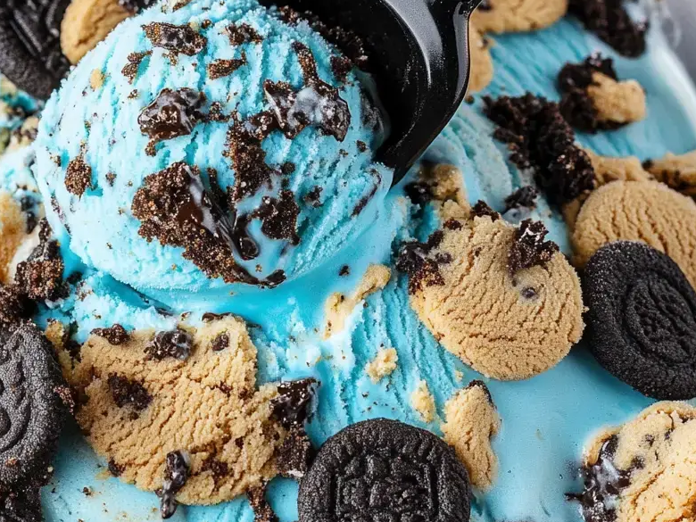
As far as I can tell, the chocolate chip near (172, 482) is 27.0 centimeters from the camera.
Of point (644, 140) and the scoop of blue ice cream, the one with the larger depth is point (644, 140).
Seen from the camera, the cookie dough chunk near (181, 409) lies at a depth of 27.6 centimeters.
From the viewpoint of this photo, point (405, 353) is 28.0 centimeters away.
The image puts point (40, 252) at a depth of 29.2 centimeters.
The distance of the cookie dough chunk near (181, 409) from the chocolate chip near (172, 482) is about 1.4 centimeters.
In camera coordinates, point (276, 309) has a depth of 28.4 centimeters.
